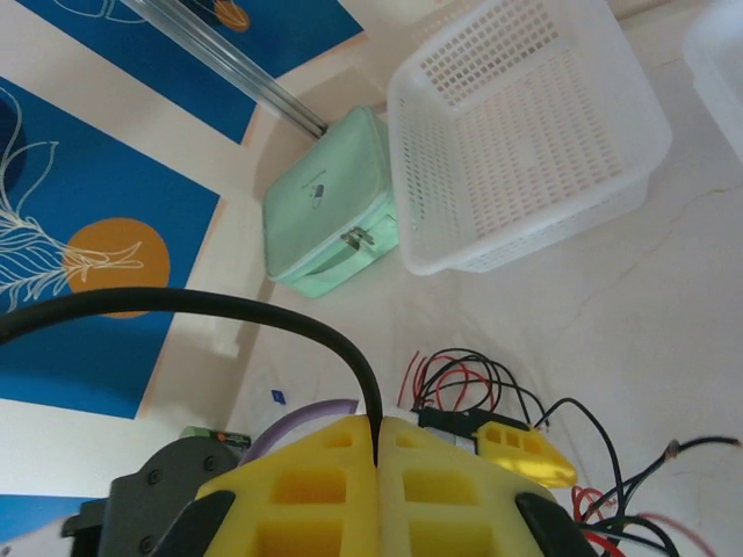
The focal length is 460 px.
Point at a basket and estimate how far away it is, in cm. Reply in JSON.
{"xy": [529, 132], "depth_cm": 56.3}
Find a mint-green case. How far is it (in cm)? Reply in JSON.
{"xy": [329, 211], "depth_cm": 65.2}
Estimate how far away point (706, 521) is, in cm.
32.9
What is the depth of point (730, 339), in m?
0.359
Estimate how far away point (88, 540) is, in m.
0.261
